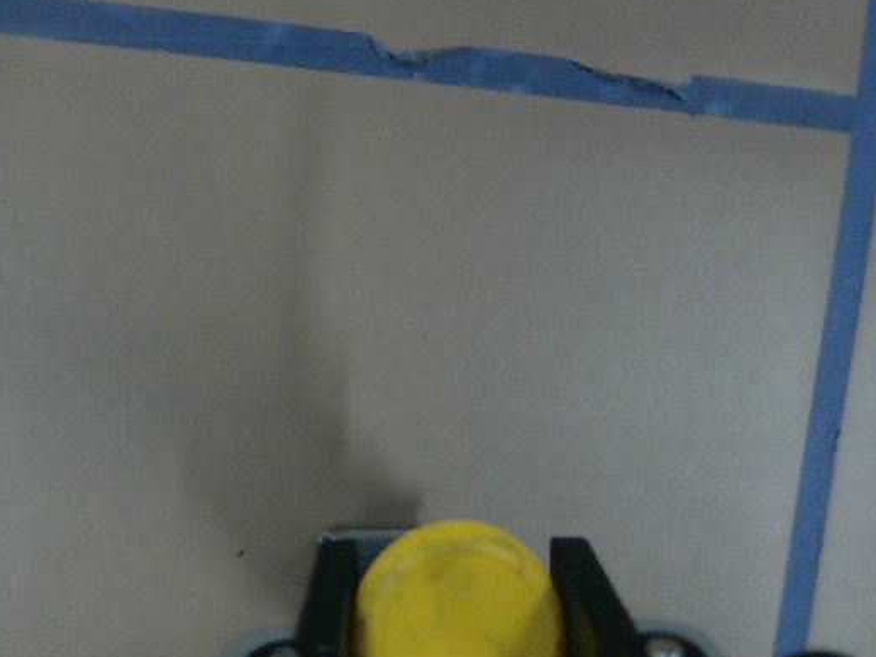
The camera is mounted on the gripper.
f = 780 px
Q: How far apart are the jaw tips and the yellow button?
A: ~2.1 cm
